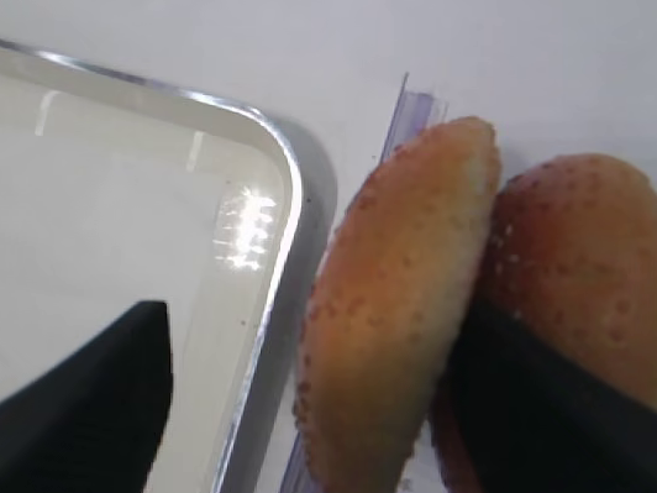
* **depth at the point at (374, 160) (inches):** 8.2
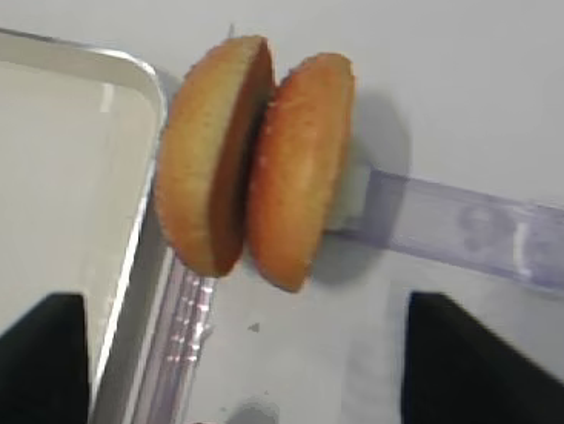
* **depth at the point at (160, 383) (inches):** 13.5
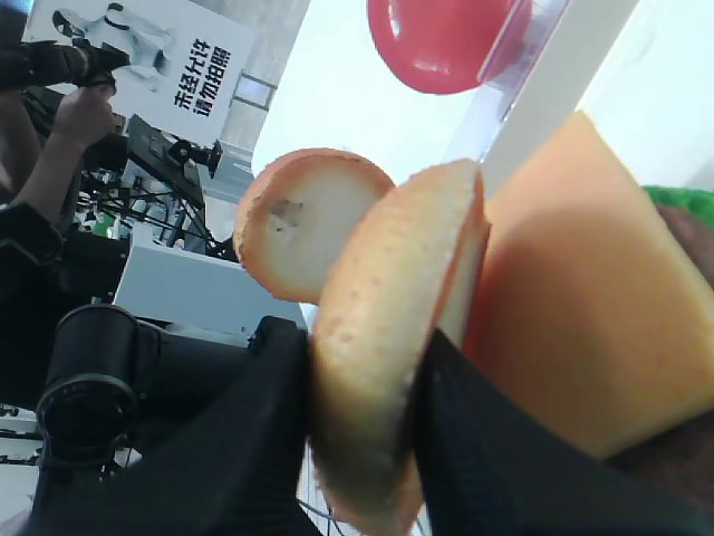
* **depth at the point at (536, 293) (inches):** 6.3
